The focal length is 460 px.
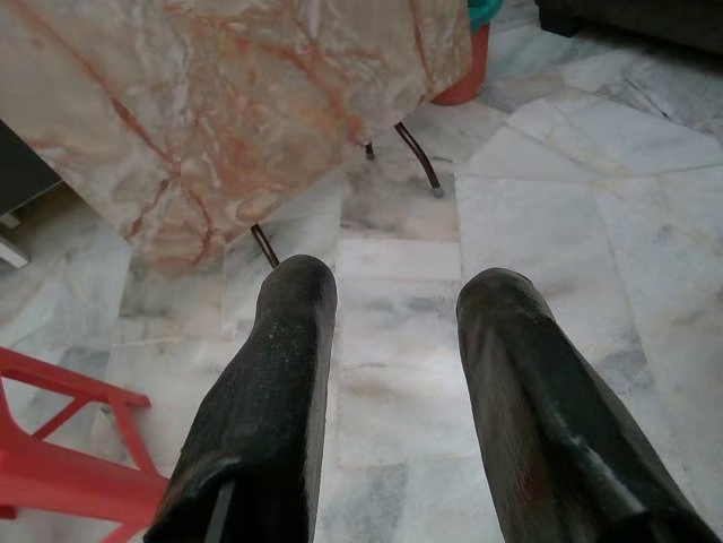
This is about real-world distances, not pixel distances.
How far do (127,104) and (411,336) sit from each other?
67.9cm

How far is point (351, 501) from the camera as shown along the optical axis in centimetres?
81.8

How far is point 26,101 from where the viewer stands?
63.5cm

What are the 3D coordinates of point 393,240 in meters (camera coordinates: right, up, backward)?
(0.076, 0.067, -1.166)

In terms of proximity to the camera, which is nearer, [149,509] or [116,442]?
[149,509]

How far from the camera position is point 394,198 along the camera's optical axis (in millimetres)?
1253

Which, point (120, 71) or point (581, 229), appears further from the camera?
point (581, 229)

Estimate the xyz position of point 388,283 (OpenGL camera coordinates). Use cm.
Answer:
(5.7, -4.0, -109.0)

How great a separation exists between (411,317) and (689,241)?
2.006 feet

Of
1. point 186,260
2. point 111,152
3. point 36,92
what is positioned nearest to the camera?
point 36,92

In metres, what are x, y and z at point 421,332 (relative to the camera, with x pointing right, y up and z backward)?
(0.125, -0.141, -0.986)

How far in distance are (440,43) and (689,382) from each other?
83.8 centimetres

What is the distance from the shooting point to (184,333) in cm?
114.0

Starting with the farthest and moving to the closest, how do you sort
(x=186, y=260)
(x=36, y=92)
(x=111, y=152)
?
(x=186, y=260) → (x=111, y=152) → (x=36, y=92)

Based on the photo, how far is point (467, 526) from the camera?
75.5 cm

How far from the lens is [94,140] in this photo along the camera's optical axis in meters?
0.71

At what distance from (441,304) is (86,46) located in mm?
779

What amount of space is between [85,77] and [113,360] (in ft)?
2.41

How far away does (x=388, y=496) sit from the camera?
31.84 inches

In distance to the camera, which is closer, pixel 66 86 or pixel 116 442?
pixel 66 86

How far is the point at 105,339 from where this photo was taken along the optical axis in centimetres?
118.5

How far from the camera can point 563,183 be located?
44.73 inches

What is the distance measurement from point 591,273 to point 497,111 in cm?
62.7
